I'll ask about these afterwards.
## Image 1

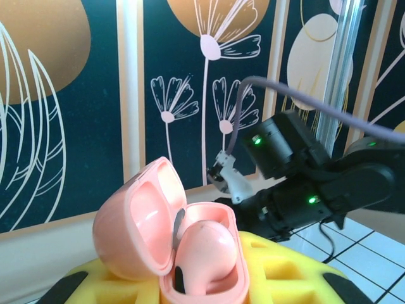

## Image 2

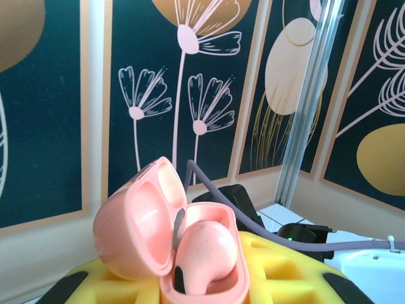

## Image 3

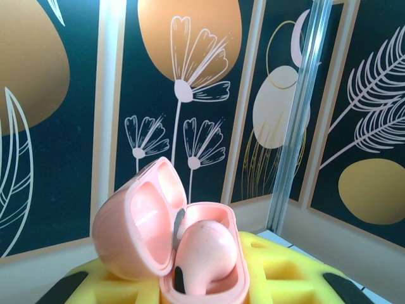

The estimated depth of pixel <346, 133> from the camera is 71.4 centimetres.
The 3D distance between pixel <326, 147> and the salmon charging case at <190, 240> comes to 79.5 centimetres.
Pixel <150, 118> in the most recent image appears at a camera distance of 49.9 centimetres.
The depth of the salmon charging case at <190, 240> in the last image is 6.2 centimetres.
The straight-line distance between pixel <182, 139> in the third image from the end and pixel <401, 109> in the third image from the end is 55.8 centimetres.
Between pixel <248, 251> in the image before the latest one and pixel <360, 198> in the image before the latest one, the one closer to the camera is pixel <248, 251> in the image before the latest one.
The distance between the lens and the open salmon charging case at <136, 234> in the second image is 5.5 centimetres.
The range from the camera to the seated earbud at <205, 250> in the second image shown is 5.8 centimetres.
